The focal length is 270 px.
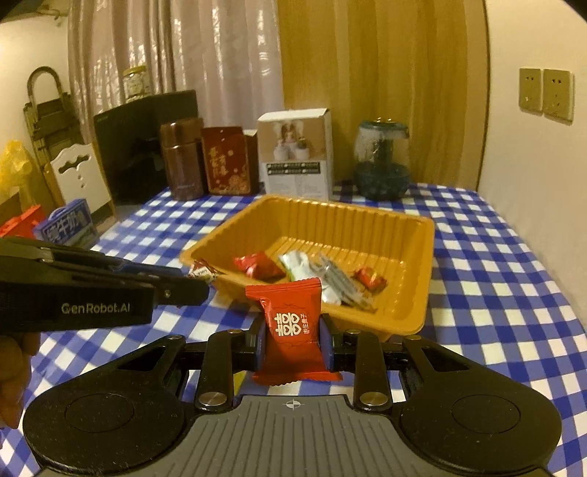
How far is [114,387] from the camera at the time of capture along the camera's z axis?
0.053 meters

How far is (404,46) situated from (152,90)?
4.969ft

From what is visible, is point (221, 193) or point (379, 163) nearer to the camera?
point (379, 163)

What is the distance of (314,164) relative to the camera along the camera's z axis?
0.514 meters

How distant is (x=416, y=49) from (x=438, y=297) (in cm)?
54.2

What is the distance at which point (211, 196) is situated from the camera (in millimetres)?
635

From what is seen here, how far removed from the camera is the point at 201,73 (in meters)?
1.288

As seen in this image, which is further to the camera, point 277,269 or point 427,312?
point 277,269

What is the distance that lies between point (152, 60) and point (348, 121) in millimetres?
1470

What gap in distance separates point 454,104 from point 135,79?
1.002m

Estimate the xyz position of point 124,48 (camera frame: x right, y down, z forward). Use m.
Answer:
(-1.111, -1.347, 1.161)

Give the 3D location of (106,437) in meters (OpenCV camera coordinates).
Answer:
(-0.038, 0.037, 0.036)

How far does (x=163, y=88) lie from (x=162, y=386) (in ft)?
5.748

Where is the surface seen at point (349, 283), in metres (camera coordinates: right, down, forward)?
(0.061, 0.032, 0.295)

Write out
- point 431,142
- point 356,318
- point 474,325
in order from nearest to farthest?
point 356,318, point 474,325, point 431,142

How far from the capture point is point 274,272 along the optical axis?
14.17 inches

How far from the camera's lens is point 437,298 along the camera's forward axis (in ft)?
1.019

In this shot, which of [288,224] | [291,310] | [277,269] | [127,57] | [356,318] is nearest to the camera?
[291,310]

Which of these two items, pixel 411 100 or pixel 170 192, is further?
pixel 170 192

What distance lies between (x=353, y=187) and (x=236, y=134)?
292 mm

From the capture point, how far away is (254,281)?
0.263m

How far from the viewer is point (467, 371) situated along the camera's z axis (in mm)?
60

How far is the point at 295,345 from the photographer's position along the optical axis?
12.5 centimetres
